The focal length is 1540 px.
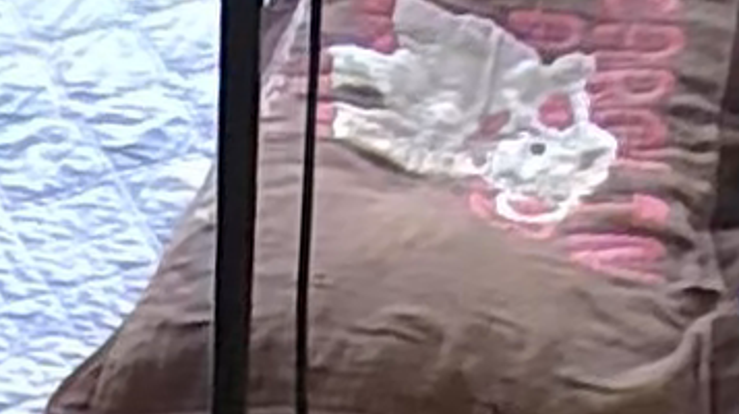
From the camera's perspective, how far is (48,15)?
1.389m

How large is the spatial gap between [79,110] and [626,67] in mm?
458

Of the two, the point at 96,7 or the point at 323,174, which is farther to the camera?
the point at 96,7

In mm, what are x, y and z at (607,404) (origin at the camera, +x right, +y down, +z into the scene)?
(148, 122, 966)

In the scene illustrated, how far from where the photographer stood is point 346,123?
122.7cm

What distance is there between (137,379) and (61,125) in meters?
0.317

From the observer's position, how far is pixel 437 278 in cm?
102.6

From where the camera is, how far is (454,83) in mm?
1279

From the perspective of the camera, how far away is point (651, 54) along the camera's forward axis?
4.188 feet

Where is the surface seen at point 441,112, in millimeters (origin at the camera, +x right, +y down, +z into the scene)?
(59, -77, 1254)

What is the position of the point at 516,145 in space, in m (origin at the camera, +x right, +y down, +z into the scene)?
(0.117, -0.049, 1.229)

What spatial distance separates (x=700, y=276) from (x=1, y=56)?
0.637 metres

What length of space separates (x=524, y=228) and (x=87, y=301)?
323 mm

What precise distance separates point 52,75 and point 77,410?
39.2 cm

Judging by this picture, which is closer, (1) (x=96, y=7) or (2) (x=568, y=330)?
(2) (x=568, y=330)

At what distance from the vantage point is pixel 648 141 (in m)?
1.191

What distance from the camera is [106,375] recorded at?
104.5 cm

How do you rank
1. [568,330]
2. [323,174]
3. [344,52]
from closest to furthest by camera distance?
1. [568,330]
2. [323,174]
3. [344,52]

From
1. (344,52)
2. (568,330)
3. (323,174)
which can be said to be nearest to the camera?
(568,330)

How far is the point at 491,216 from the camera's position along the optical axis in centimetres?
114.3

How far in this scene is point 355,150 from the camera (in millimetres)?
1201

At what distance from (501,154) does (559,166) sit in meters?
0.049
